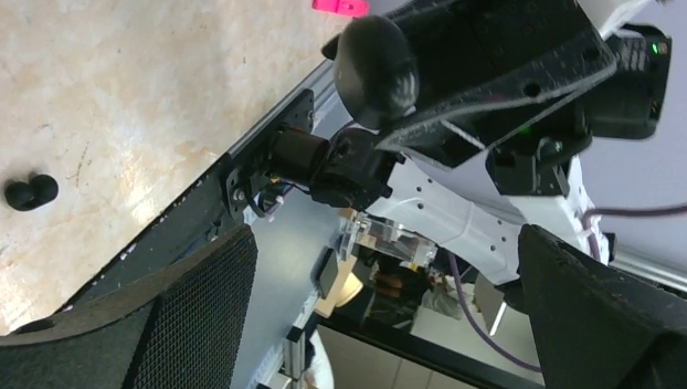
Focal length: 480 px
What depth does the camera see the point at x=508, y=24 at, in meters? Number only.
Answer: 0.243
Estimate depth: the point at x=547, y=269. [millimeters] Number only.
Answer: 118
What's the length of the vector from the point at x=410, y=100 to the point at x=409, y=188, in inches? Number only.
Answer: 14.1
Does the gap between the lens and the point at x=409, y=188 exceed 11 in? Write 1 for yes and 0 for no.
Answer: 1
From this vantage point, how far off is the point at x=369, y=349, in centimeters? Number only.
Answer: 435.2
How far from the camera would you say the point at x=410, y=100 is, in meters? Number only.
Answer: 0.175
